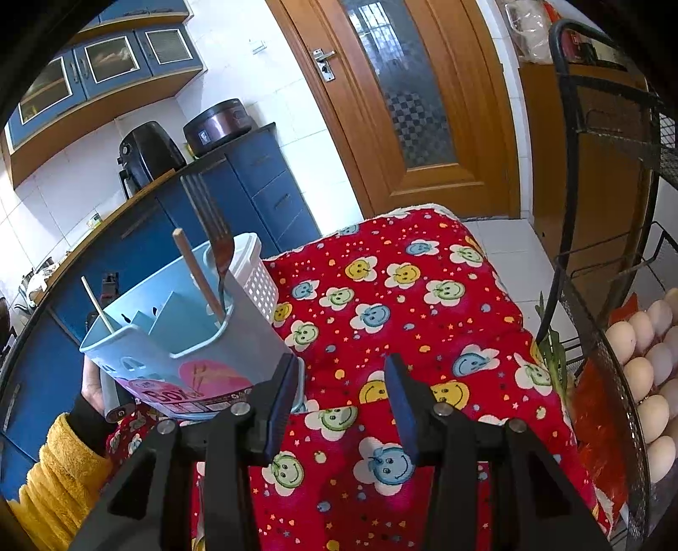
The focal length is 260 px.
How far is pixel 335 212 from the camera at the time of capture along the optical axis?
4.712 feet

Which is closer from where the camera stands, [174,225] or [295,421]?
[295,421]

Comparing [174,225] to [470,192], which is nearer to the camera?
[174,225]

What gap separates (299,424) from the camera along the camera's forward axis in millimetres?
173

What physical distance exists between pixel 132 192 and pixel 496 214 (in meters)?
1.698

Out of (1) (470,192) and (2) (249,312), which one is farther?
(1) (470,192)

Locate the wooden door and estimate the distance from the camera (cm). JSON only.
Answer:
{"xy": [407, 102], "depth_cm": 89.8}

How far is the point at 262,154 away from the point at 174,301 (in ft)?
3.750

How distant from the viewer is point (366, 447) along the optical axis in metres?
0.146

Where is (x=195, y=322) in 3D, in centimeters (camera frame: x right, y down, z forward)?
(-12.4, 2.4, 19.7)

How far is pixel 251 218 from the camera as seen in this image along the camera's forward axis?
1022mm

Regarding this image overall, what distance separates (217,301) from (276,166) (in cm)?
124.4

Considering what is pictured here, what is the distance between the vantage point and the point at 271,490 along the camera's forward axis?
0.147 metres

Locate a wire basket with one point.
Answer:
(607, 353)

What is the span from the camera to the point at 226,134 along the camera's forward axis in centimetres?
91.3

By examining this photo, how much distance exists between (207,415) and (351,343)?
0.154m

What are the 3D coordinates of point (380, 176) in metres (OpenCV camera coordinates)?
(0.203, -0.594, 1.206)

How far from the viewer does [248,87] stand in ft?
3.154

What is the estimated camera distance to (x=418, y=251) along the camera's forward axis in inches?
10.91
